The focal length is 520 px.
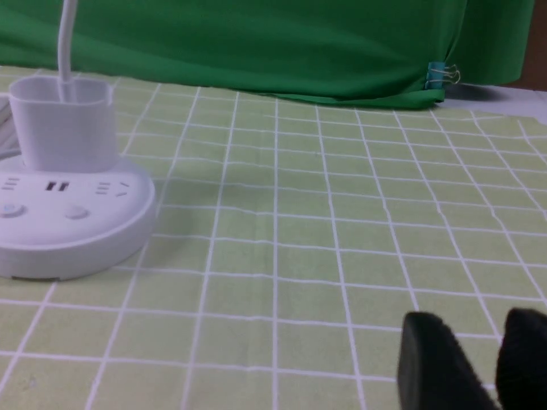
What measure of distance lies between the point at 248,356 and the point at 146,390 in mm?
60

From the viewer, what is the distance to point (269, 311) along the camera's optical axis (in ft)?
1.106

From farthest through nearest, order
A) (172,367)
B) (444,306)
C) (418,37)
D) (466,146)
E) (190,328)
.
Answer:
(418,37), (466,146), (444,306), (190,328), (172,367)

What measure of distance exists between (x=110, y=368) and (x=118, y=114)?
1.115 feet

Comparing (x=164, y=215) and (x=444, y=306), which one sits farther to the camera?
(x=164, y=215)

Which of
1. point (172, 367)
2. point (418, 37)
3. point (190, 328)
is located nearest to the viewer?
point (172, 367)

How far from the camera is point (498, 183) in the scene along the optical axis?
1.675ft

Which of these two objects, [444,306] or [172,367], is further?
[444,306]

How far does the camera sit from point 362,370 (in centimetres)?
30.3

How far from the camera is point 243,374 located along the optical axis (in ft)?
0.965

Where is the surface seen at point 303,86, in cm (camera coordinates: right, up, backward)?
(3.8, 14.8, -65.0)

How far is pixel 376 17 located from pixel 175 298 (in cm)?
42.9

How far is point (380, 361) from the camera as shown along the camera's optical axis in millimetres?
310

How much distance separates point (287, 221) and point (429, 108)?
0.333 metres

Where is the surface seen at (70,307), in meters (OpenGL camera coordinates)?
(-0.126, -0.064, -0.325)

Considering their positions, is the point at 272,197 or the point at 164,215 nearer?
the point at 164,215

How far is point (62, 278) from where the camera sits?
1.124 feet

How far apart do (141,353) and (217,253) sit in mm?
101

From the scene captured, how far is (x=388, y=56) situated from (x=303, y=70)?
0.342 ft

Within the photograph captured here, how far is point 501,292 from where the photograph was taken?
372 millimetres

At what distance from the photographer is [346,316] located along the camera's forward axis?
1.112 ft

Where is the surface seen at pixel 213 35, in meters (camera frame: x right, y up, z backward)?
(-0.071, 0.204, -0.627)

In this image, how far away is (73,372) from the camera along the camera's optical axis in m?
0.286
